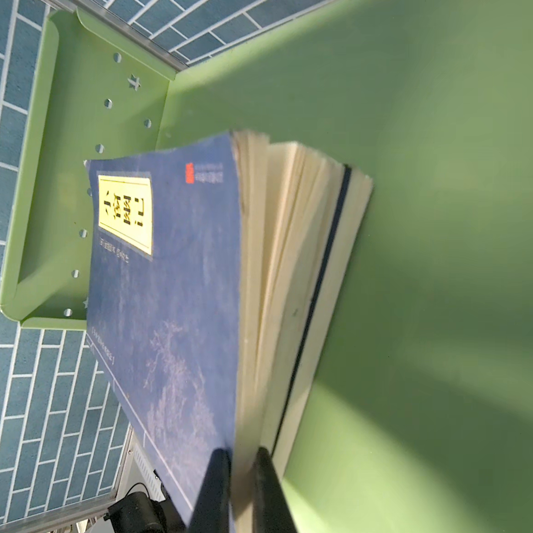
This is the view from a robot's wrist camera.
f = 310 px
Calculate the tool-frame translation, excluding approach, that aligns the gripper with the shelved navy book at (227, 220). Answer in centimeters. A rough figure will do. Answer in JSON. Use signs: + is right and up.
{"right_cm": 0, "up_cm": 6}
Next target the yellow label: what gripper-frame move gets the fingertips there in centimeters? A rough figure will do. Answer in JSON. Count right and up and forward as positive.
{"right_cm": -6, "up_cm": 5, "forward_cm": 11}
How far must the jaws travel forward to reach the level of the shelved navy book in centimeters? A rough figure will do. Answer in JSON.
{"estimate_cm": 3}
